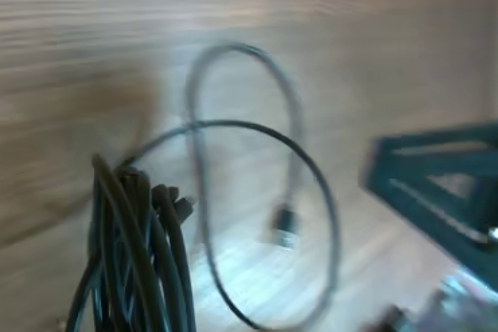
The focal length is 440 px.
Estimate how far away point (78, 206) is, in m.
0.219
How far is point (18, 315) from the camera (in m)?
0.206
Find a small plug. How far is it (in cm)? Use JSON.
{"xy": [286, 226], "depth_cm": 34.8}
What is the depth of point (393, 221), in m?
0.498
